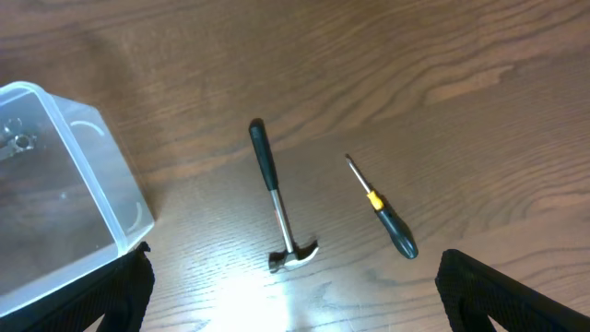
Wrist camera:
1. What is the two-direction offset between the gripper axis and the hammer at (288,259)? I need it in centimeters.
It's 0.7 cm left and 19.0 cm down.
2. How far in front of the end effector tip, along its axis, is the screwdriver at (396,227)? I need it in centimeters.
Roughly 23.3 cm ahead of the tips.
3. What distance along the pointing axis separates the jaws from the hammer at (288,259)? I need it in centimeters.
About 21.7 cm, forward only.
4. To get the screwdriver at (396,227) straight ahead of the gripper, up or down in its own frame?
You'd move down.
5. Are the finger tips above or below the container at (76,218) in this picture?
In the picture, the finger tips are below the container at (76,218).
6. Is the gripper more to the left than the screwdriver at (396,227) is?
yes
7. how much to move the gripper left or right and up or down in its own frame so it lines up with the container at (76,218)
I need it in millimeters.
Move 267 mm left and 141 mm down.
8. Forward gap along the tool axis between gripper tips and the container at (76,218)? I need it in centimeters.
Roughly 23.2 cm.
